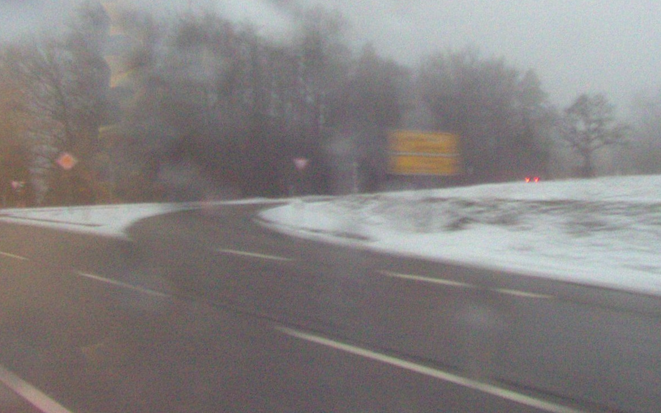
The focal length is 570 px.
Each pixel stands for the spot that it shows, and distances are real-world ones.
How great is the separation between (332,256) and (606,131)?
53769 mm

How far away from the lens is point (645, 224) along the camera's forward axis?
45.0 feet

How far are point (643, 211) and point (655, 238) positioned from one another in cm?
136

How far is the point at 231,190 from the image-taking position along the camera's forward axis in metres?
63.6

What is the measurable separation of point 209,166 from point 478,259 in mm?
50479

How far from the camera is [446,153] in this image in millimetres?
17867

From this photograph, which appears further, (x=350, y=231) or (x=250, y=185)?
(x=250, y=185)

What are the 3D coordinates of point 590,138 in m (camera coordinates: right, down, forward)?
(29.42, -7.44, 61.30)

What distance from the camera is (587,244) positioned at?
559 inches

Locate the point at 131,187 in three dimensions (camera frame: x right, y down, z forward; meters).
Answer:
(-20.30, -1.98, 60.75)

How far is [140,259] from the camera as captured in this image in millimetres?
12995

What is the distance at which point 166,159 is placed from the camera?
189 feet

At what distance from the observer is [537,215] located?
16895 millimetres

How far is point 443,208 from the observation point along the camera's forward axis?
2047 cm

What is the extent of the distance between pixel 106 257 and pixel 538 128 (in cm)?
5101

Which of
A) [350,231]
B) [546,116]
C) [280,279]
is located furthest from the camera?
[546,116]

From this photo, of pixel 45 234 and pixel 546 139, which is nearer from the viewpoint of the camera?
pixel 45 234

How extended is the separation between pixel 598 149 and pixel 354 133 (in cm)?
5141

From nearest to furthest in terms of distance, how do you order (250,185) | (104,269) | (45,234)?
(104,269)
(45,234)
(250,185)

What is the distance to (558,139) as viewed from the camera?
57010mm

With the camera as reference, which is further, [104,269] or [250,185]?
[250,185]

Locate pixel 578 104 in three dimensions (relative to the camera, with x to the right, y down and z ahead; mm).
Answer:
(27517, -10890, 60059)

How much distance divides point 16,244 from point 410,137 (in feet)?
39.2
